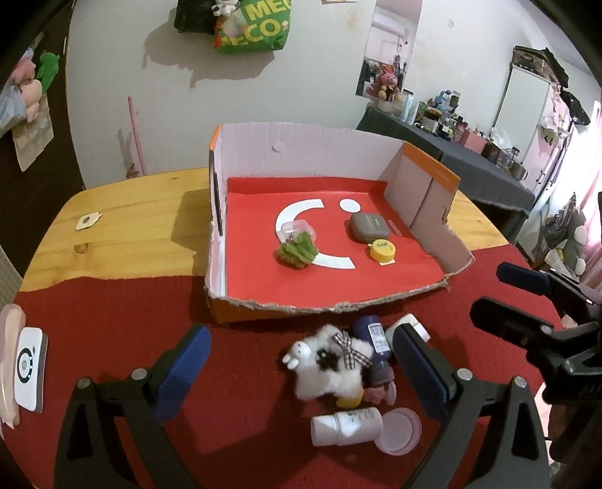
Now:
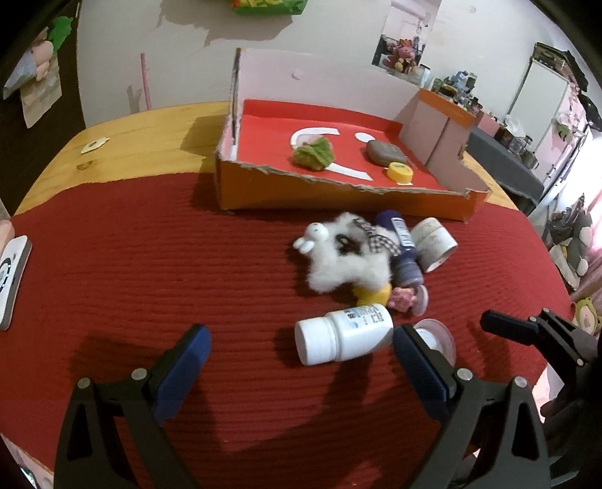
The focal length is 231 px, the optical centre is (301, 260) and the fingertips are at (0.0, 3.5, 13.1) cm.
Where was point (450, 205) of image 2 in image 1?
[429, 290]
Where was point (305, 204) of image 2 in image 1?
[290, 317]
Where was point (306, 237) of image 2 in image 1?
[292, 355]
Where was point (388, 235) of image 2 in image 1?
[362, 348]
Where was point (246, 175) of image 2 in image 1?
[235, 308]
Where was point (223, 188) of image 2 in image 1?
[216, 312]
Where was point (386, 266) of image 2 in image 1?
[359, 378]
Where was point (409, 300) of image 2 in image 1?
[381, 395]
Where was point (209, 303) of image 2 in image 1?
[219, 411]
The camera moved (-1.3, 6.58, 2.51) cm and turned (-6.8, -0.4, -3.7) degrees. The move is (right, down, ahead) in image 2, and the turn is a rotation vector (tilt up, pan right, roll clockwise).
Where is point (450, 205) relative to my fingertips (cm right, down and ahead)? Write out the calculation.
Same point in image 1: (429, 290)
Lens distortion: too large to triangulate
Depth by eye ≈ 18.5 cm
Right of the camera ≈ 14.4 cm
Down from the camera ≈ -5.3 cm
Offset = (right, down, depth) - fingertips = (14.4, -5.3, 18.5) - (0.0, 3.5, 13.1) = (14.4, -8.8, 5.4) cm
Would the fingertips close on that exact spot? no
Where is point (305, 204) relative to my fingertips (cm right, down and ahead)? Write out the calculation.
Same point in image 1: (290, 317)
Lens distortion: small
Without the rotation = (290, 317) rotated by (6.8, 0.4, 3.7) degrees = (289, 288)
Disparity in y = 288 - 204 = 84 px
Pixels from centre = 288 - 260 = 28 px
Depth = (focal length * move down - pixels from centre * move ahead) / disparity = (231 * 6.58 - 28 * 2.51) / 84 = (1519.98 - 70.28) / 84 = 1449.7 / 84 = 17.3 cm
Right of the camera = (x - centre x) * depth / focal length = (305 - 301) * 17.3 / 231 = 0.3 cm
Down from the camera = (y - centre y) * depth / focal length = (204 - 260) * 17.3 / 231 = -4.2 cm
Offset = (right, down, depth) - fingertips = (0.3, -4.2, 17.3) - (0.0, 3.5, 13.1) = (0.3, -7.7, 4.2) cm
Would the fingertips close on that exact spot? no
